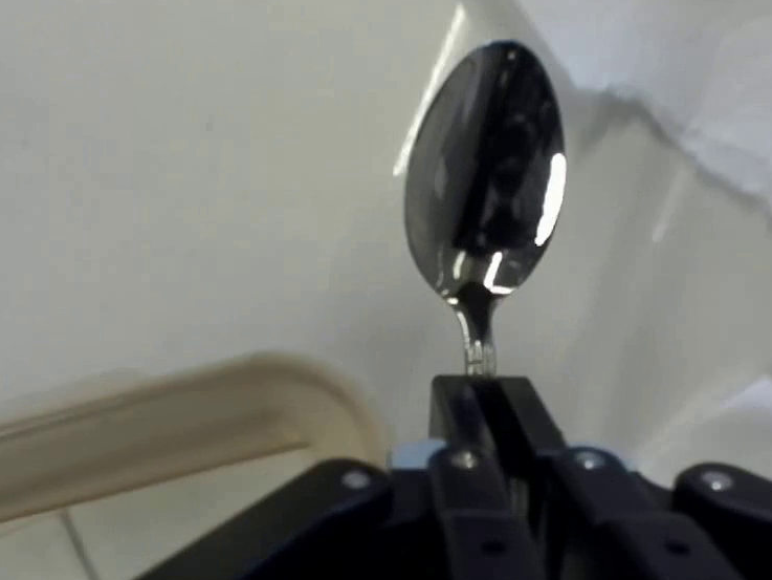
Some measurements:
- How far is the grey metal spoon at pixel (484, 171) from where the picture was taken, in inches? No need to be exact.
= 6
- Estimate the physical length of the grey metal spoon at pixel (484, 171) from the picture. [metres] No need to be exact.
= 0.05
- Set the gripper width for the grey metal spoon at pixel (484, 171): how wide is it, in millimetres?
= 34
